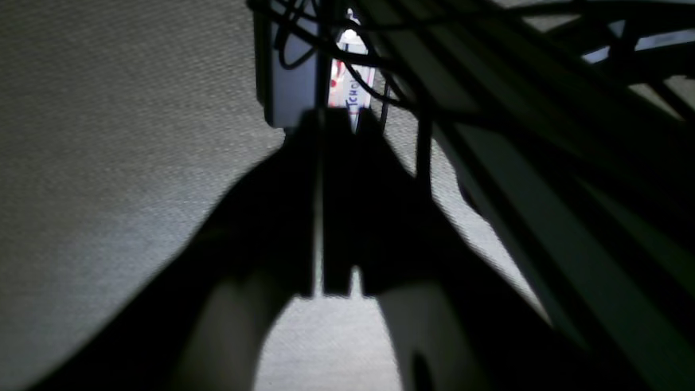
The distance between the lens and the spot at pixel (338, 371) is 118.1 cm.
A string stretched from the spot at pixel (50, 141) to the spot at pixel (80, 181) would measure 8.1 cm.
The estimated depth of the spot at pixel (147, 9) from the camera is 56.0 cm.
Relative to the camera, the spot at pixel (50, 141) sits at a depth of 65.2 cm.
